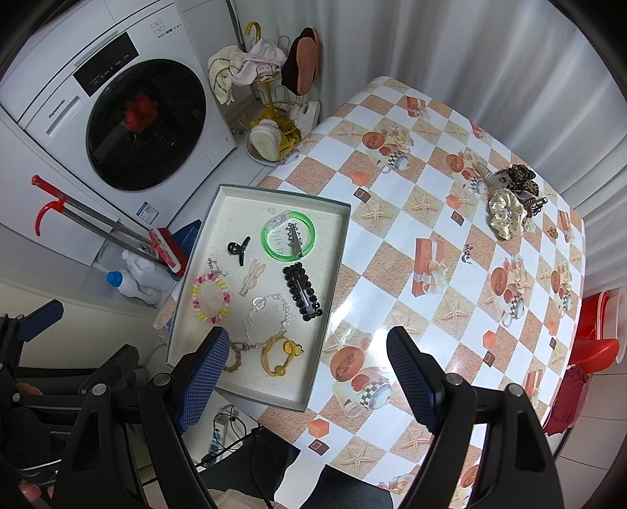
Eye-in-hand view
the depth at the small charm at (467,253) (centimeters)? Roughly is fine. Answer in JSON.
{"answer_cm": 34}
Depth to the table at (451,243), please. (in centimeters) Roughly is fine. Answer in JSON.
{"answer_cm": 35}
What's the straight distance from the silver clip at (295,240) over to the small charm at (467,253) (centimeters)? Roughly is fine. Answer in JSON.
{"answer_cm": 29}
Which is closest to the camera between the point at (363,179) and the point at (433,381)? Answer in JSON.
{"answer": "point at (433,381)"}
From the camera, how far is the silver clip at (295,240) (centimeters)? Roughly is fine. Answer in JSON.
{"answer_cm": 35}
